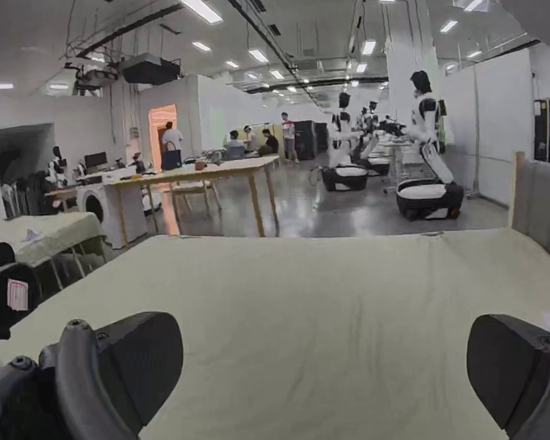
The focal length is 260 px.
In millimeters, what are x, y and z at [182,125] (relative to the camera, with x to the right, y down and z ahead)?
(-2817, -2681, 6932)

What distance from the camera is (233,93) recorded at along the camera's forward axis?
7.76m

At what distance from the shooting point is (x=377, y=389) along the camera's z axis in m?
0.41

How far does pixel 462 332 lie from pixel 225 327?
0.62 meters

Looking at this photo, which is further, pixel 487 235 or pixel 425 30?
pixel 425 30

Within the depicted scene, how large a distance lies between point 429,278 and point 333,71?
8974 millimetres

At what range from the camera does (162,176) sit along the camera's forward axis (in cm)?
211.4

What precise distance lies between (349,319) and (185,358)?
1.425ft

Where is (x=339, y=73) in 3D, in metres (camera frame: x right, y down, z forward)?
(2.104, -5.103, 7.704)

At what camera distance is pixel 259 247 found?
3.873ft

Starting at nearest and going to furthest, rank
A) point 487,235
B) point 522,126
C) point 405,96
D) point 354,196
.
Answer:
1. point 487,235
2. point 522,126
3. point 354,196
4. point 405,96

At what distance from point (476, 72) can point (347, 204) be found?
247.2 centimetres

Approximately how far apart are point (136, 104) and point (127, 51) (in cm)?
170.7

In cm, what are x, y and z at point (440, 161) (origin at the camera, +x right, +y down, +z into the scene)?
(163.7, -56.9, 212.1)

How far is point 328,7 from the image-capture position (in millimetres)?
5516

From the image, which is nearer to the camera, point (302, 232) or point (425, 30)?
point (302, 232)

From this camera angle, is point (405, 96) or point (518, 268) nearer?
point (518, 268)

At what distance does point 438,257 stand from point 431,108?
1778 mm

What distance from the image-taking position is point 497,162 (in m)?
2.07

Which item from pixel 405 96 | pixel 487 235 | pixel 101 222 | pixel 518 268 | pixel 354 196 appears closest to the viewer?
pixel 518 268

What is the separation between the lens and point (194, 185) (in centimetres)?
328.7

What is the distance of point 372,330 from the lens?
573 millimetres

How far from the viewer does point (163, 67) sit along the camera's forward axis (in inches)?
225.60
